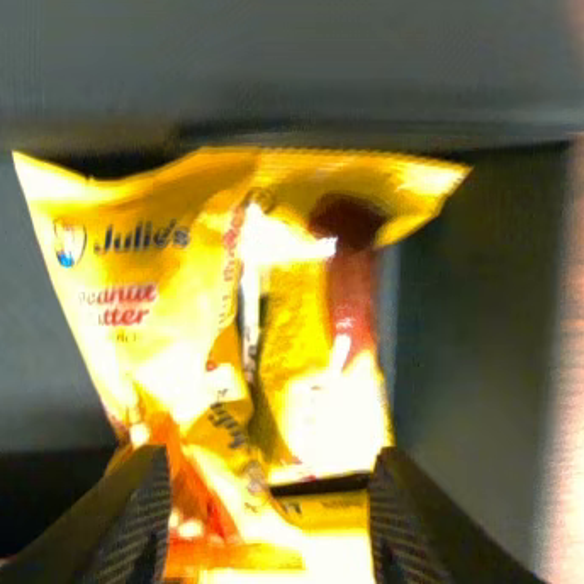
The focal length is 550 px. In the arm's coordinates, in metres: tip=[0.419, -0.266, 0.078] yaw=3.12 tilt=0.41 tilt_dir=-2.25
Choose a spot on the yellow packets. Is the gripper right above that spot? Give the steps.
Yellow packets: pixel (158, 296)
Spot straight below the gripper: (215, 391)
Gap right in the image ~ -0.015 m
Gap up in the image ~ 0.025 m
Image right, in the arm's axes = (cos(yaw), sin(yaw)) = (cos(3.12), sin(3.12)) = (-1.000, 0.022)
Image up, in the arm's axes = (-sin(yaw), cos(yaw)) = (-0.022, -1.000)
Move = gap right * image right + gap up * image up = -0.015 * (-1.000, 0.022) + 0.025 * (-0.022, -1.000) = (0.014, -0.025) m
New position = tip + move = (0.419, -0.266) + (0.014, -0.025) = (0.433, -0.291) m
Distance to move = sqrt(0.014**2 + (-0.025)**2) = 0.029 m
Lined up (within 0.02 m)? 0.029 >= 0.02, so no
